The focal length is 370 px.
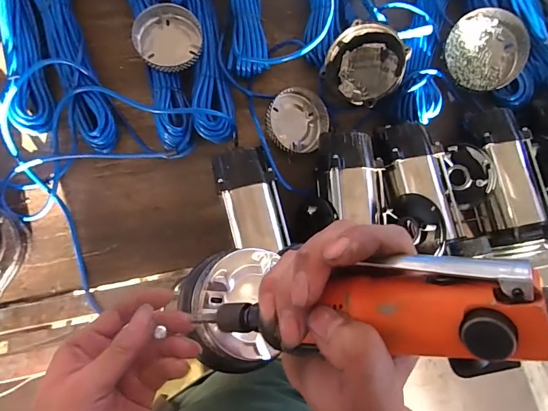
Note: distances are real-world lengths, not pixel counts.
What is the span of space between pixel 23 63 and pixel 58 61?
2.22 inches

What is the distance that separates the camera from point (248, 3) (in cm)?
63.6

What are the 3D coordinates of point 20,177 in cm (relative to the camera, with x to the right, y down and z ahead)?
(-40.2, -4.6, 61.1)

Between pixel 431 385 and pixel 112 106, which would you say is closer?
pixel 112 106

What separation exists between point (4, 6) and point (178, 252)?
504 mm

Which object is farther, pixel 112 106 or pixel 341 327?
pixel 112 106

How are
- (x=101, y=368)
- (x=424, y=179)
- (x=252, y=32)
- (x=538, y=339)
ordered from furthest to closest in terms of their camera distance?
(x=252, y=32), (x=424, y=179), (x=101, y=368), (x=538, y=339)

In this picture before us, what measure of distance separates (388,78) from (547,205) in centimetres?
32.7

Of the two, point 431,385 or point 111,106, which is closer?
point 111,106

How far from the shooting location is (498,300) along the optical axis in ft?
0.471

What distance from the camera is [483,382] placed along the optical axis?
144.3 cm

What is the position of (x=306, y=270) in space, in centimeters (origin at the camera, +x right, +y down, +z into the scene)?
(1.5, 3.0, 17.6)

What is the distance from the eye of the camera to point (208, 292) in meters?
0.343

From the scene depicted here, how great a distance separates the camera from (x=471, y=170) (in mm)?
582

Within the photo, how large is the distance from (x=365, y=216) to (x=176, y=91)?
367 millimetres

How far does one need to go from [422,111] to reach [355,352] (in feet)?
1.803

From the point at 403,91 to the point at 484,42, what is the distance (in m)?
0.177

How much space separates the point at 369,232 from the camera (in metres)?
0.171

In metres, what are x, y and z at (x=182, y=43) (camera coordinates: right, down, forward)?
(-0.152, -0.274, 0.624)

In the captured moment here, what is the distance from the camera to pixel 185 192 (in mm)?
626

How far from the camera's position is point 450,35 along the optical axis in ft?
2.056

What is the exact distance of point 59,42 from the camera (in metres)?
0.625

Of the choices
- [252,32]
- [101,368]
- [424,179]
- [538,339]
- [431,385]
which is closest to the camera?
[538,339]
